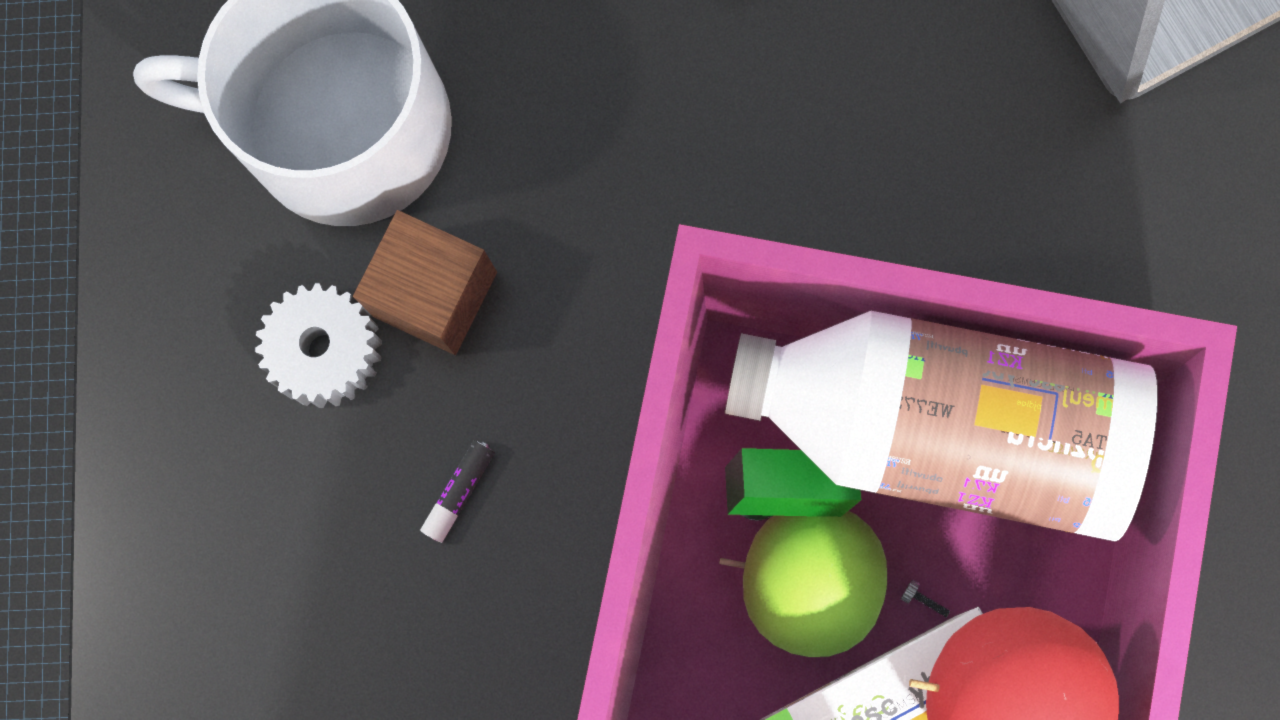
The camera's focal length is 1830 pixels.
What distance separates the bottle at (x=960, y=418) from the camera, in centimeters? 63.5
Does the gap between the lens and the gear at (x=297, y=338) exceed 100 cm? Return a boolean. False
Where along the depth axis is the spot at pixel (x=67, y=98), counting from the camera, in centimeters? 176.3
